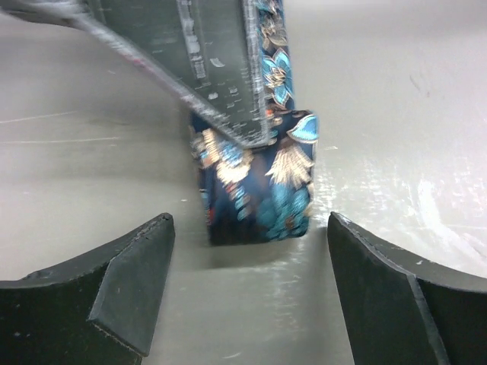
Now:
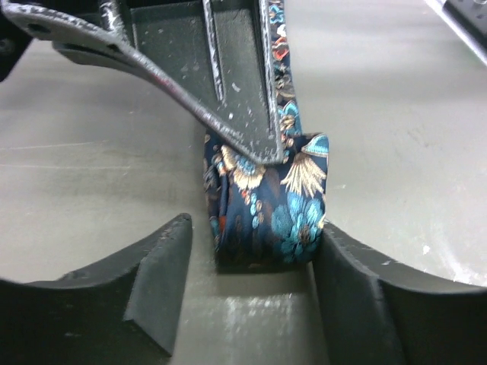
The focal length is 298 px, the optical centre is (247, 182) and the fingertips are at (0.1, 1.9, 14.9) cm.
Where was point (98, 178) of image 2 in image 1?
[87, 151]
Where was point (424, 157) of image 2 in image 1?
[424, 108]
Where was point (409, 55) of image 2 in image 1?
out of view
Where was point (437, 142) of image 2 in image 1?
[440, 90]
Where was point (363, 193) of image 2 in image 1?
[354, 154]
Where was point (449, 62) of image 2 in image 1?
out of view
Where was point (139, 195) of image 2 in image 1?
[129, 168]
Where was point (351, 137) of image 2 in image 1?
[347, 87]
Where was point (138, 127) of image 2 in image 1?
[121, 91]
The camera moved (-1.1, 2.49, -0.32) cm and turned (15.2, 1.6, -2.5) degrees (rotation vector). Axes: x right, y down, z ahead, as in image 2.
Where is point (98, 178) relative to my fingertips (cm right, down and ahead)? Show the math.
Match in image 1: (87, 151)
Lens distortion: small
Corrected for the turn = (87, 151) rotated by (-15.2, -1.6, 2.5) degrees = (75, 223)
Shift in y = 223 - 178 = 45 px
Pixels from centre = 223 - 182 = 41 px
Depth = (focal length * move down - pixels from centre * move ahead) / shift = (298 * 2.49 - 41 * (-0.32)) / 45 = (742.02 - (-13.12)) / 45 = 755.14 / 45 = 16.8 cm
Right of the camera = (x - centre x) * depth / focal length = (98 - 247) * 16.8 / 298 = -8.4 cm
Down from the camera = (y - centre y) * depth / focal length = (178 - 182) * 16.8 / 298 = -0.2 cm
From the fingertips = (right, down, depth) - fingertips = (-8.4, -0.2, 16.8) - (0.1, 1.9, 14.9) = (-8.5, -2.1, 1.9) cm
Between the fingers? no
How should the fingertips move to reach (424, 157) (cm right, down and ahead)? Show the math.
Match in image 1: (424, 108)
Lens distortion: small
Corrected for the turn = (424, 108) rotated by (-15.2, -1.6, 2.5) degrees = (410, 196)
Shift in y = 196 - 157 = 39 px
Pixels from centre = 196 - 182 = 14 px
Depth = (focal length * move down - pixels from centre * move ahead) / shift = (298 * 2.49 - 14 * (-0.32)) / 39 = (742.02 - (-4.48)) / 39 = 746.5 / 39 = 19.1 cm
Right of the camera ~ 11.5 cm
Down from the camera ~ -1.7 cm
From the fingertips = (right, down, depth) - fingertips = (11.5, -1.7, 19.1) - (0.1, 1.9, 14.9) = (11.4, -3.6, 4.2) cm
Between the fingers? no
